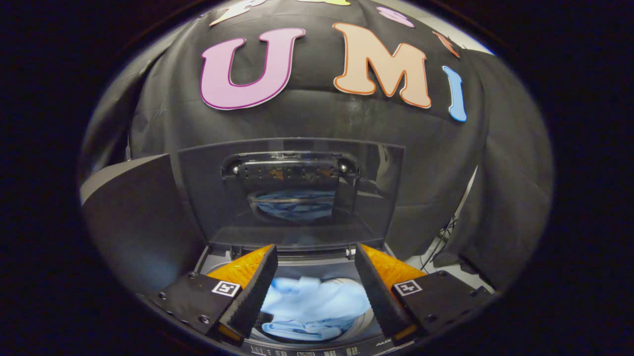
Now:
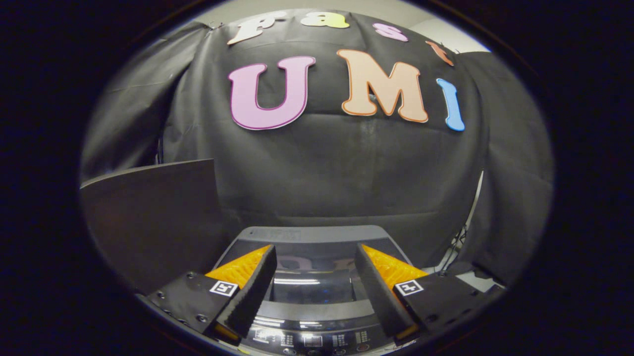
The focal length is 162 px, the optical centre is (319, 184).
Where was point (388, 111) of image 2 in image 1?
[389, 92]
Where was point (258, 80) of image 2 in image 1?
[234, 55]
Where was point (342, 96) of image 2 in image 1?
[335, 71]
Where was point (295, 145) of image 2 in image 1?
[274, 127]
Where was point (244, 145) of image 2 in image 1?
[214, 127]
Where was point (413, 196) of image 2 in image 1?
[406, 187]
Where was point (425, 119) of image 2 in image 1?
[428, 105]
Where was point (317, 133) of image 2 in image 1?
[300, 112]
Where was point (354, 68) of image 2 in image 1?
[352, 42]
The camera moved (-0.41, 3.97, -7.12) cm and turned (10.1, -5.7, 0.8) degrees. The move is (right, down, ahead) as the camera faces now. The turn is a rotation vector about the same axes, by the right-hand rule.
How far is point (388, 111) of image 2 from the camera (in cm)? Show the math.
Same point in image 1: (389, 92)
Lens distortion: too large to triangulate
Estimated depth ≈ 43.3 cm
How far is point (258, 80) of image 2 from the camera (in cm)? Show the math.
Same point in image 1: (234, 55)
Lens distortion: too large to triangulate
Estimated depth ≈ 40.4 cm
